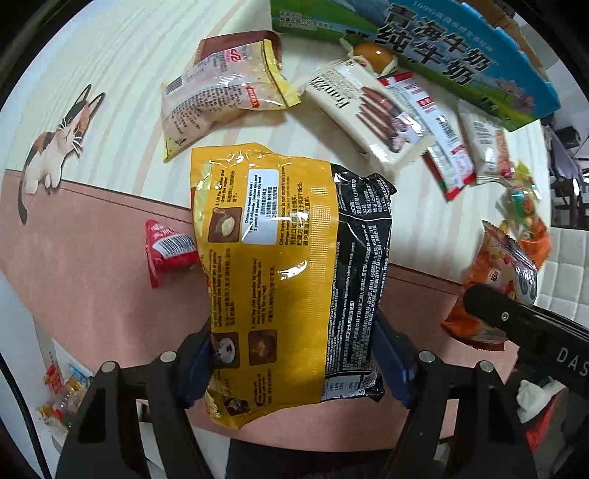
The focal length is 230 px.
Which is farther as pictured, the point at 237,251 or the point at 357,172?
the point at 357,172

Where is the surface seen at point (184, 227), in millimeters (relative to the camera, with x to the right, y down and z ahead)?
(-85, -17, 159)

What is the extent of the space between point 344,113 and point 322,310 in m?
0.143

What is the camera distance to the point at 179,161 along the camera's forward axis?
0.500 ft

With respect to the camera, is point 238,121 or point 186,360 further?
point 238,121

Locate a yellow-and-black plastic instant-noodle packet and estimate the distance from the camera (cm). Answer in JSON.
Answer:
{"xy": [290, 265], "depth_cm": 8.2}

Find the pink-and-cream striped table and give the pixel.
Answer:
(92,276)

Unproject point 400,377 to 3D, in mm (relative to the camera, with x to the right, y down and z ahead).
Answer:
(37, 45, 64)

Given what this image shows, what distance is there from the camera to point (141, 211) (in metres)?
0.156

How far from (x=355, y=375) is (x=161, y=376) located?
0.267 feet

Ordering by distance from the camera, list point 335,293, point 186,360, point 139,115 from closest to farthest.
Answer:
1. point 186,360
2. point 335,293
3. point 139,115

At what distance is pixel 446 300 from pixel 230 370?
19.1 cm

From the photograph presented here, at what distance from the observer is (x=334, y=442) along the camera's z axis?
7.55 inches

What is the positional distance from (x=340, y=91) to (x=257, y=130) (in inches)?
2.96

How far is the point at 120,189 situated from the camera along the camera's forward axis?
0.152m

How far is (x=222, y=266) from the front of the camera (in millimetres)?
78

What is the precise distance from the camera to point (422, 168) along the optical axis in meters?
0.159

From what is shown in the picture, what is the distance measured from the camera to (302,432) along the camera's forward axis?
18.7 centimetres

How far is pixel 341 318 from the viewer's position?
89 mm
